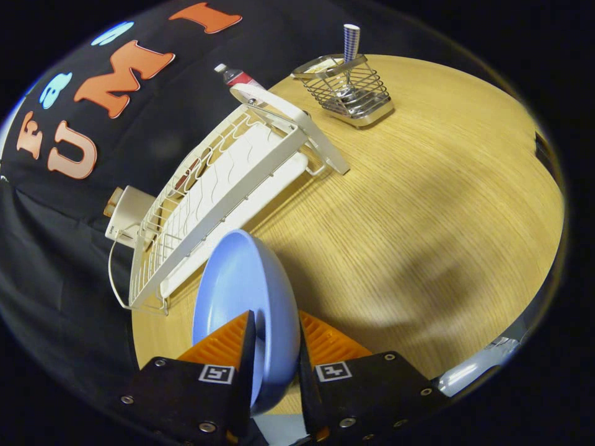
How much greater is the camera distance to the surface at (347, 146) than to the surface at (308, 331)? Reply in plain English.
Compared with the surface at (308, 331), the surface at (347, 146) is farther from the lens by 4.8 inches.
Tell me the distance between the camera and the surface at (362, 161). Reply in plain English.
The z-distance from the camera to the surface at (362, 161) is 8.0 inches.
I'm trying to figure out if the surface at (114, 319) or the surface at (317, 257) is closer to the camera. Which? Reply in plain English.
Between the surface at (114, 319) and the surface at (317, 257), the lens is nearest to the surface at (317, 257).
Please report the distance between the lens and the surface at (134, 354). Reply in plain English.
Looking through the camera, the surface at (134, 354) is about 18.4 inches away.
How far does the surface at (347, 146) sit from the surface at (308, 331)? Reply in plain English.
distance from the surface at (308, 331) to the surface at (347, 146) is roughly 8.8 inches
